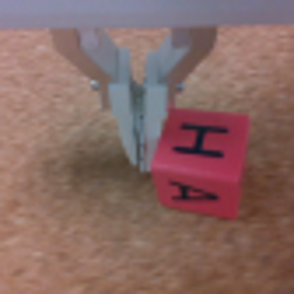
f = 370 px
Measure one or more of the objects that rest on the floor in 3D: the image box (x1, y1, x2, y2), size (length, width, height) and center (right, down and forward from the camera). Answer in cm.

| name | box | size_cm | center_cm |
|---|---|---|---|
| red letter cube | [150, 108, 248, 217] | [3.6, 3.0, 4.0] | [2.5, 0.9, 16.3] |

